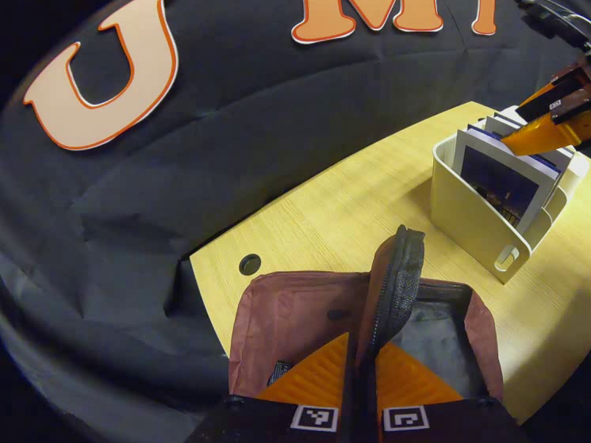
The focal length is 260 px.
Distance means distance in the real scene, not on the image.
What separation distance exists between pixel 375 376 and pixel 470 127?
1.293ft

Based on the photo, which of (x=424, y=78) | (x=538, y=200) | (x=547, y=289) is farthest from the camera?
(x=424, y=78)

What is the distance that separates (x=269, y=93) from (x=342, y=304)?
415mm

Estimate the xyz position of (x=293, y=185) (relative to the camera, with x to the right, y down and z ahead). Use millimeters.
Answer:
(-6, -104, 651)

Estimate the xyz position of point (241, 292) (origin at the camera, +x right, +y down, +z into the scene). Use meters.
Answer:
(-0.122, 0.169, 0.524)

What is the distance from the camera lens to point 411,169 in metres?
0.58

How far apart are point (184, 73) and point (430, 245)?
1.844 ft

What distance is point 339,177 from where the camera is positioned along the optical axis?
0.64 meters

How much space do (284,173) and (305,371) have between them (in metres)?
0.53

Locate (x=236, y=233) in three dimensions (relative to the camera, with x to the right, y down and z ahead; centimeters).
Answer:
(-15.4, 3.3, 64.0)

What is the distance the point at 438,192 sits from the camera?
0.40m

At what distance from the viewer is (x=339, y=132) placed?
1.832ft

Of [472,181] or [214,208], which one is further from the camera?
[214,208]

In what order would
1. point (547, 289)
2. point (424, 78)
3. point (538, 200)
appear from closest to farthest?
point (538, 200), point (547, 289), point (424, 78)

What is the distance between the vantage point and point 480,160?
288 millimetres

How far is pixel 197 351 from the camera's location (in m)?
0.52

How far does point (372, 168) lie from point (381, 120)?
15.3cm

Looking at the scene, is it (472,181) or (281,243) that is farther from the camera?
(281,243)

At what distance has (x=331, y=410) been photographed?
6.1 cm

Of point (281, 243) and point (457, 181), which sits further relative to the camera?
point (281, 243)

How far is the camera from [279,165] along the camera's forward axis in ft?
1.83

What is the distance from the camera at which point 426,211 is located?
49.4 cm

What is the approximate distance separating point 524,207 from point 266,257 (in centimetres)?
50.8
